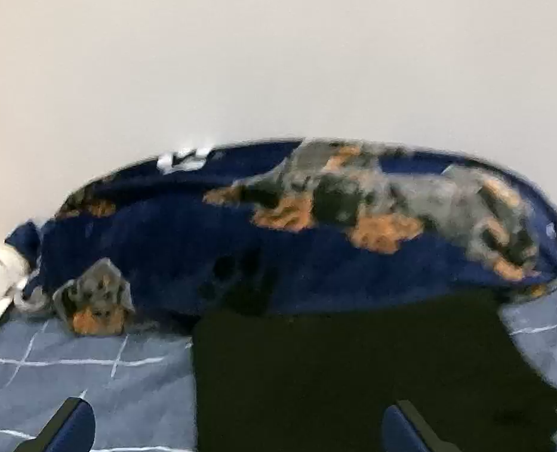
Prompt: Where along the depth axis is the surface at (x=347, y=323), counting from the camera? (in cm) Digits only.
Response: 34.0

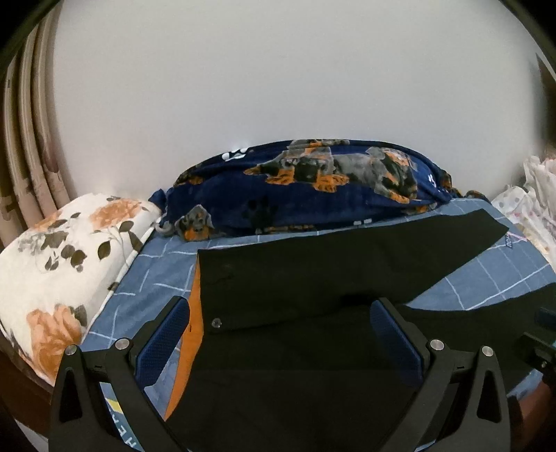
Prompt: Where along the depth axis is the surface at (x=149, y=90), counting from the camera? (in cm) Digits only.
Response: 43.3

